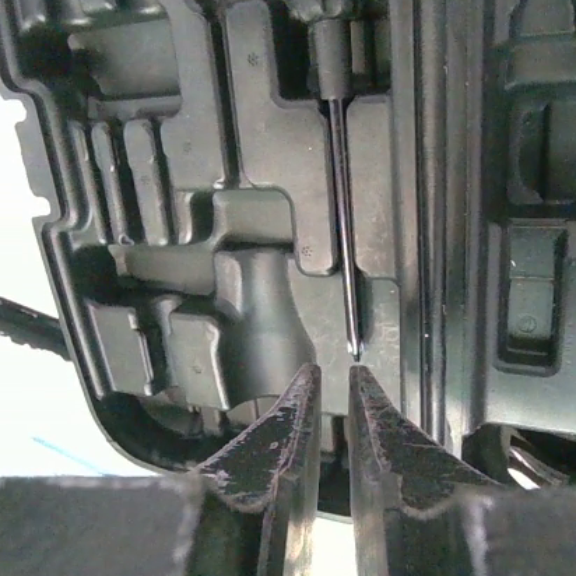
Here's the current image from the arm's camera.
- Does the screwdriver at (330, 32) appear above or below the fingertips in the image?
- Above.
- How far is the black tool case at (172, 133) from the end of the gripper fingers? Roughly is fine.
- Roughly 9 centimetres.
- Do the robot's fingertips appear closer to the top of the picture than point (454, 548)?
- Yep.
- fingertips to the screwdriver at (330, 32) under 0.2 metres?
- yep
